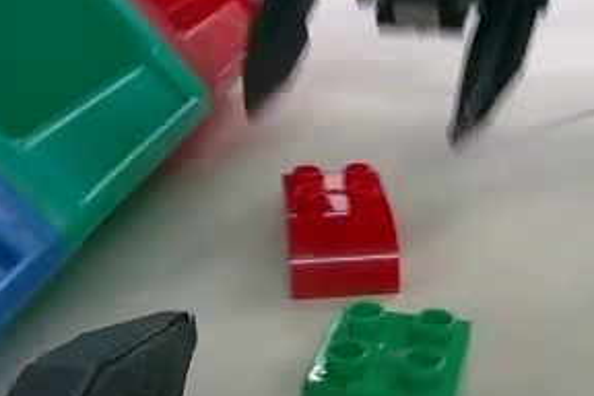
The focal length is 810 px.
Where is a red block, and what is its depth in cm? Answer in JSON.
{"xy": [341, 219], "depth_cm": 24.3}
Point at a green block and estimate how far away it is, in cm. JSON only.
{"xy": [382, 384], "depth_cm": 17.1}
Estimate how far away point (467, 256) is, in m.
0.262
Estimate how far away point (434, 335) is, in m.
0.180
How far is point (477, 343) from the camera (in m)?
0.220
